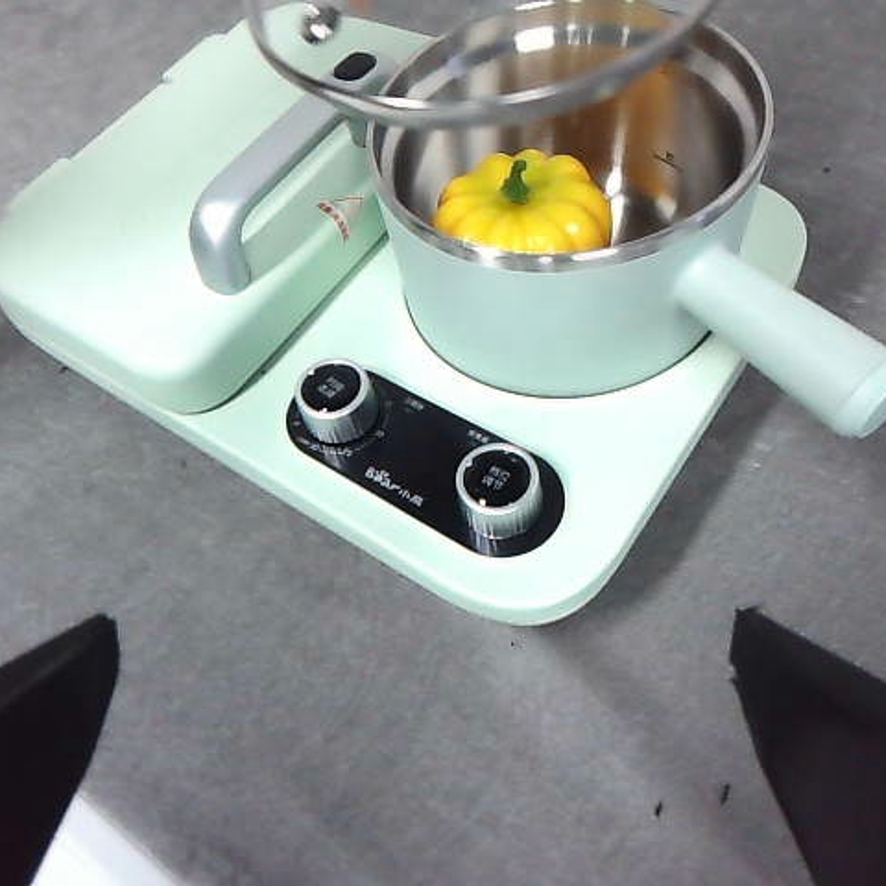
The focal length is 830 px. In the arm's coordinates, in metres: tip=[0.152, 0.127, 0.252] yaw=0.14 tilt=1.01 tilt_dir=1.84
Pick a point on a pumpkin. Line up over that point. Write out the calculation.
Pumpkin: at (523, 202)
Going straight down, the gripper lands: below the picture
Error right in the picture: about 0.019 m
Error up in the picture: about 0.242 m
Picture right, in the arm's axes = (cos(yaw), sin(yaw)) = (cos(0.14), sin(0.14)) = (0.990, 0.140)
Picture up, in the arm's axes = (-sin(yaw), cos(yaw)) = (-0.140, 0.990)
Move = error right * picture right + error up * picture up = 0.019 * (0.990, 0.140) + 0.242 * (-0.140, 0.990) = (-0.015, 0.242) m
New position = tip + move = (0.152, 0.127) + (-0.015, 0.242) = (0.137, 0.369) m
Length of the move = sqrt((-0.015)^2 + 0.242^2) = 0.242 m
Lined up before moving (within 0.02 m)? 0.242 >= 0.02, so no
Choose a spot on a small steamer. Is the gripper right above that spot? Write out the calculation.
Small steamer: at (556, 323)
Going straight down, the gripper lands: below the picture
Error right in the picture: about 0.027 m
Error up in the picture: about 0.174 m
Picture right, in the arm's axes = (cos(yaw), sin(yaw)) = (cos(0.14), sin(0.14)) = (0.990, 0.140)
Picture up, in the arm's axes = (-sin(yaw), cos(yaw)) = (-0.140, 0.990)
Move = error right * picture right + error up * picture up = 0.027 * (0.990, 0.140) + 0.174 * (-0.140, 0.990) = (0.002, 0.176) m
New position = tip + move = (0.152, 0.127) + (0.002, 0.176) = (0.154, 0.303) m
Length of the move = sqrt(0.002^2 + 0.176^2) = 0.176 m
Lined up (within 0.02 m)? 0.176 >= 0.02, so no
